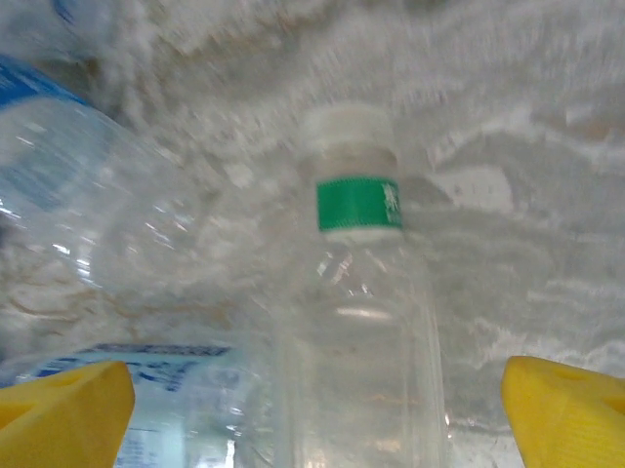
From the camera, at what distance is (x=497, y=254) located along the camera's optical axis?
159mm

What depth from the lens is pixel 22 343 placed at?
217 millimetres

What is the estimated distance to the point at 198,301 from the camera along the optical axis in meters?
0.192

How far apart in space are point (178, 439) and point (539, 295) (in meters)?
0.150

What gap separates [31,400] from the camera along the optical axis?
71mm

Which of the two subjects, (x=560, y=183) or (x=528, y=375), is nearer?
(x=528, y=375)

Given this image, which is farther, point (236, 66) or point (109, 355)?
point (236, 66)

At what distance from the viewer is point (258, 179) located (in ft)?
0.612

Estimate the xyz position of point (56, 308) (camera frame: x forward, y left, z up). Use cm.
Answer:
(21.3, 14.5, -4.2)

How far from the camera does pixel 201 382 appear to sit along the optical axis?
5.63 inches

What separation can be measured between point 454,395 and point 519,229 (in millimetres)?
75

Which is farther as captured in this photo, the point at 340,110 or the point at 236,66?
the point at 236,66

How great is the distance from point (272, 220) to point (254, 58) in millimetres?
83

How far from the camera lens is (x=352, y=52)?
0.583 ft

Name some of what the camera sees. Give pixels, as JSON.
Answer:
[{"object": "green-banded clear bottle", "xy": [356, 341]}]

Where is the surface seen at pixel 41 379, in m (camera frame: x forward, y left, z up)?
(0.079, 0.057, -0.031)

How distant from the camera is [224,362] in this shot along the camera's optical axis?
15.5 cm

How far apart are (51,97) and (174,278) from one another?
98mm
